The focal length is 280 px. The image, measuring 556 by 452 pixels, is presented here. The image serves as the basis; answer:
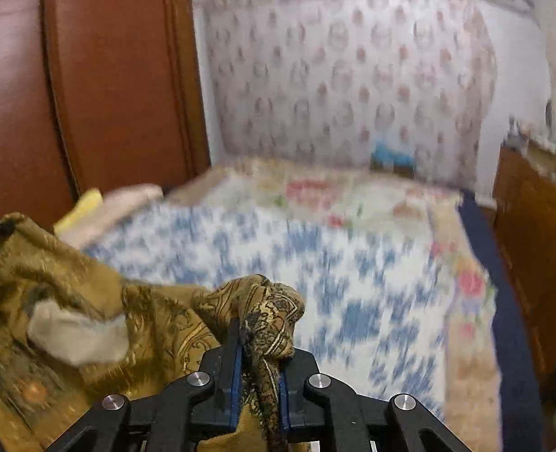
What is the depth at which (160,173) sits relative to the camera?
1313 mm

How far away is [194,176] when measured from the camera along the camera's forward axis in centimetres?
157.1

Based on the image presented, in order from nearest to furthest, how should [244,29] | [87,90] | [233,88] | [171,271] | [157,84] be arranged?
[171,271] < [87,90] < [157,84] < [244,29] < [233,88]

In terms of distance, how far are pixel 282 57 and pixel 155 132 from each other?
4.151ft

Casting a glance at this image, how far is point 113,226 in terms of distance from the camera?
49.4 centimetres

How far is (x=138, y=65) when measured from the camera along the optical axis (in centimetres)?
102.6

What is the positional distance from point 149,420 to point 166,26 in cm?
161.5

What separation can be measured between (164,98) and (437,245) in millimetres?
1391

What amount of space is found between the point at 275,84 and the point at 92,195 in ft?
5.733

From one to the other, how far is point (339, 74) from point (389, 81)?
14.66 inches

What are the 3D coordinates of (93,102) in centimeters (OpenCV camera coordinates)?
(-71.9, -52.0, 86.0)

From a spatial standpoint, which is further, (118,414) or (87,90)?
(87,90)

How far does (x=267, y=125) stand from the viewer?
2.242m

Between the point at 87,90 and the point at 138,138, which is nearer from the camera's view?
the point at 87,90

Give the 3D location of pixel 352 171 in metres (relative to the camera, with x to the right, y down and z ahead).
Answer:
(0.417, -0.308, 1.514)

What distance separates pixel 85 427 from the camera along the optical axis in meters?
0.044

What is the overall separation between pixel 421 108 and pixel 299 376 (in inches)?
85.01

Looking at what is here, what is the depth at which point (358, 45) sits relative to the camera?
1674 mm

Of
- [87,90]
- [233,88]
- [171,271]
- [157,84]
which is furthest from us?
[233,88]

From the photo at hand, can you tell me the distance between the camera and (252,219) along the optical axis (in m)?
0.504

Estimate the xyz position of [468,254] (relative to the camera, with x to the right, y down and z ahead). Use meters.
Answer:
(0.685, 0.082, 0.824)

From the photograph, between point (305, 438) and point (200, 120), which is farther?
point (200, 120)

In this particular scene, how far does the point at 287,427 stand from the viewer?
5.9 centimetres
